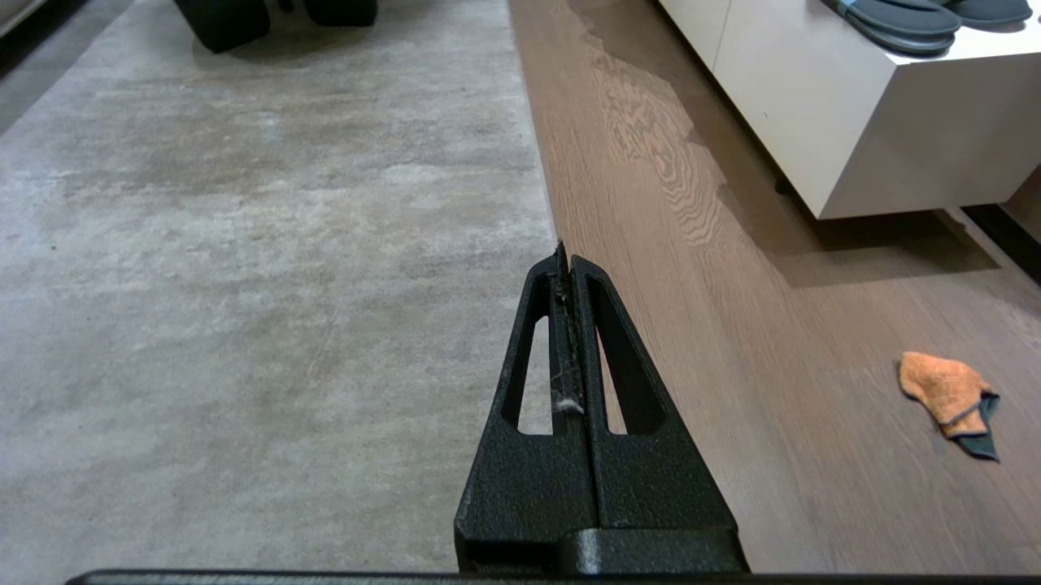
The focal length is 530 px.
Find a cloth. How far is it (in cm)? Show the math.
Position in the image: (948, 399)
Opposite edges: (934, 422), (981, 378)
Size in the image = sqrt((981 - 934)^2 + (422 - 378)^2) = 64 px
Physical size ≈ 9.8 cm
Distance from the camera = focal length * physical size / size in the image = 530 * 9.8 / 64 = 81.2 cm
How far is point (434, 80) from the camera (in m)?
1.538
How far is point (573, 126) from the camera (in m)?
1.377
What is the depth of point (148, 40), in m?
1.775
